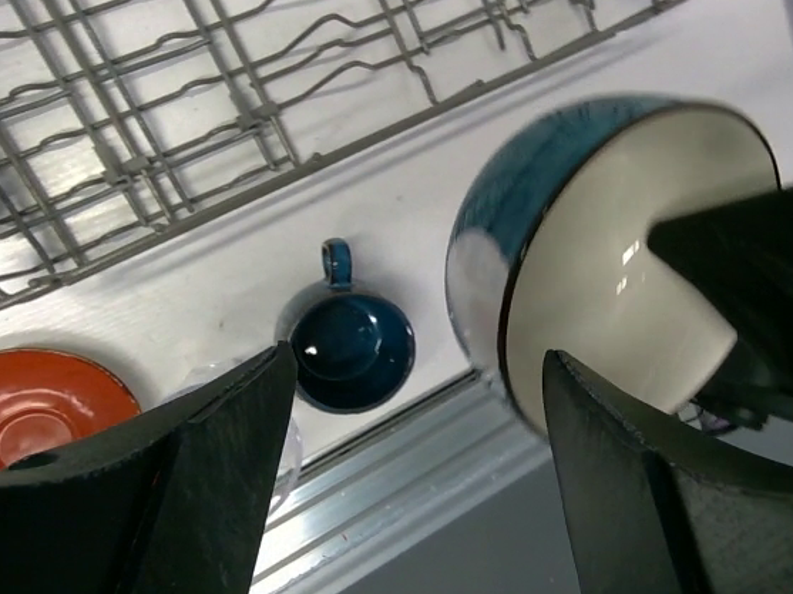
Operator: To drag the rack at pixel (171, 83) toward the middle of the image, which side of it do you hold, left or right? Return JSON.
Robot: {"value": "right"}
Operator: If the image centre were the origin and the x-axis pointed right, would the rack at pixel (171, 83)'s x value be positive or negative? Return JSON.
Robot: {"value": "negative"}
